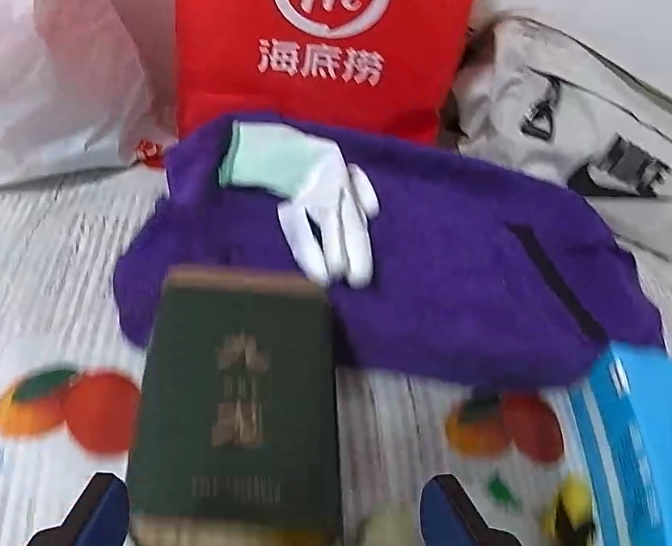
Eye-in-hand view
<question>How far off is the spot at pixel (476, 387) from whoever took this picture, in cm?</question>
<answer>28.5 centimeters.</answer>
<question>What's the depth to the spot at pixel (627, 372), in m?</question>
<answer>Looks like 0.248 meters.</answer>
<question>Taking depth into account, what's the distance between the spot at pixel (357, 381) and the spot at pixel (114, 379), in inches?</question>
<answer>approx 5.2 inches</answer>
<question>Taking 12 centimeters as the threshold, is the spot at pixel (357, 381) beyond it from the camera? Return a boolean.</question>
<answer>true</answer>
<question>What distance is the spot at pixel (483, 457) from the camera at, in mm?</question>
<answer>Close to 254 millimeters.</answer>
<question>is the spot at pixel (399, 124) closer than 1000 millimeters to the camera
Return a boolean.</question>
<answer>true</answer>
